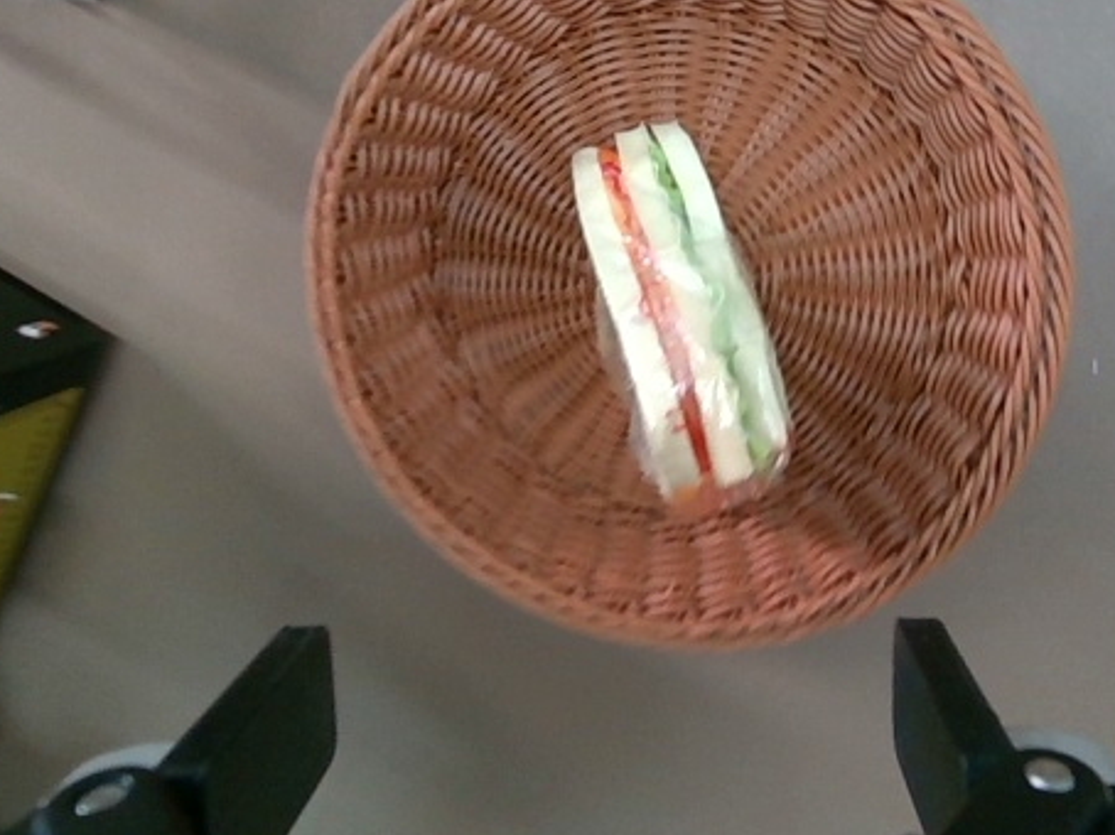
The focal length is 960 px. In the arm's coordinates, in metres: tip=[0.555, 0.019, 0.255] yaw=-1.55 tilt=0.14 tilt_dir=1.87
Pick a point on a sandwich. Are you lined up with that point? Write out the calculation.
Sandwich: pixel (676, 313)
Spot straight below the gripper: (699, 350)
Gap right in the picture ~ -0.009 m
Gap up in the picture ~ 0.010 m
Picture right, in the arm's axes = (cos(yaw), sin(yaw)) = (cos(-1.55), sin(-1.55)) = (0.021, -1.000)
Picture up, in the arm's axes = (-sin(yaw), cos(yaw)) = (1.000, 0.021)
Move = gap right * picture right + gap up * picture up = -0.009 * (0.021, -1.000) + 0.010 * (1.000, 0.021) = (0.010, 0.009) m
Target = tip + move = (0.555, 0.019) + (0.010, 0.009) = (0.565, 0.028) m
Length of the move = sqrt(0.010**2 + 0.009**2) = 0.013 m
Lined up (within 0.02 m)? 0.013 < 0.02, so yes
